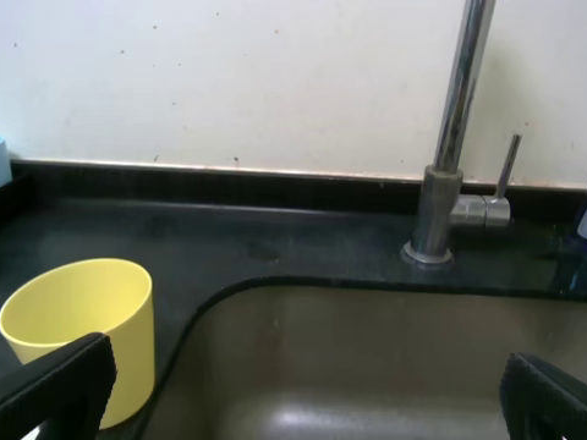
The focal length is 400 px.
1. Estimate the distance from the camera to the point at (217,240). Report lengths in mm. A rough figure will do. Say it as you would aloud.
four hundred eighteen millimetres
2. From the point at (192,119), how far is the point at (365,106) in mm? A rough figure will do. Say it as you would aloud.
one hundred ninety-nine millimetres
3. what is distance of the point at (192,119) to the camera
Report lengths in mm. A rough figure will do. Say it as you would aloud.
four hundred sixty-nine millimetres
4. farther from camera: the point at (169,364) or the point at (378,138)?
the point at (378,138)
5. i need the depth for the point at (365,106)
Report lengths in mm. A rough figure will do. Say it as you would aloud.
four hundred forty-eight millimetres
